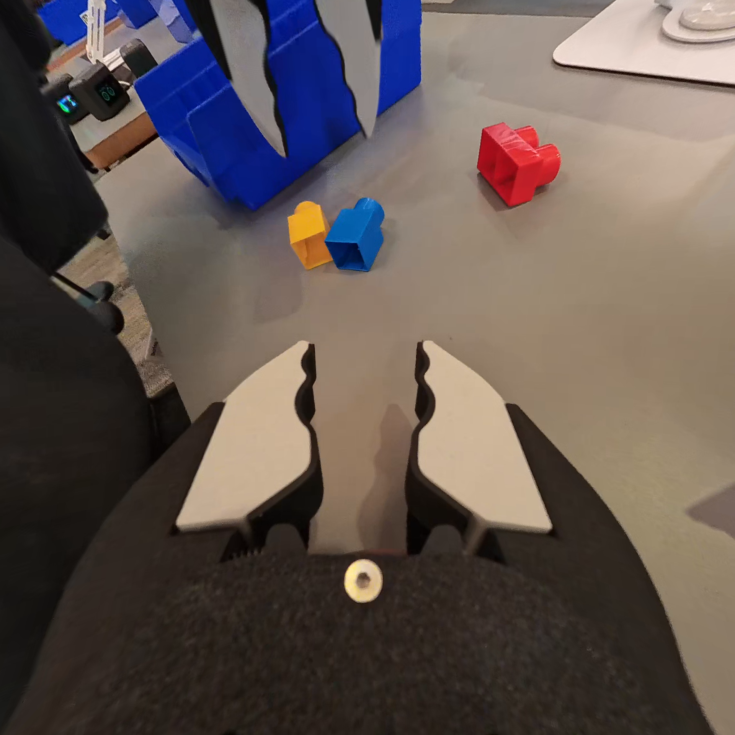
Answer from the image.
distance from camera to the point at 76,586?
~5.2 centimeters
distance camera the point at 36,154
~24.0 centimeters
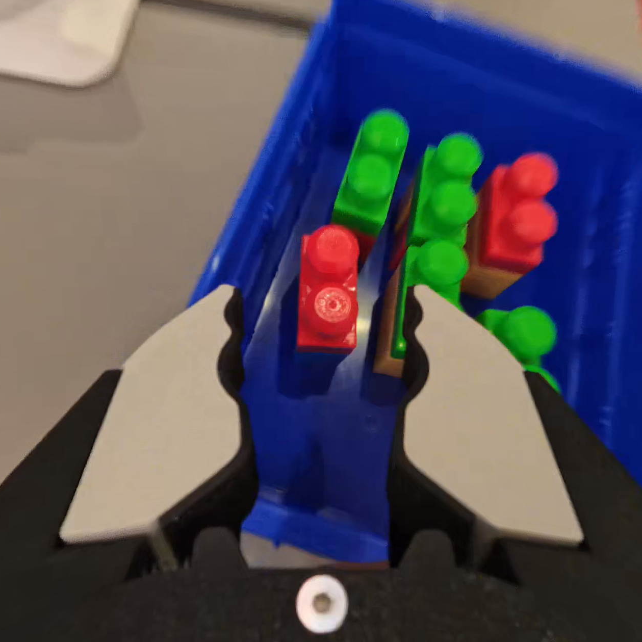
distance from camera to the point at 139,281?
~27.5 centimeters
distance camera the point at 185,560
~6.8 centimeters
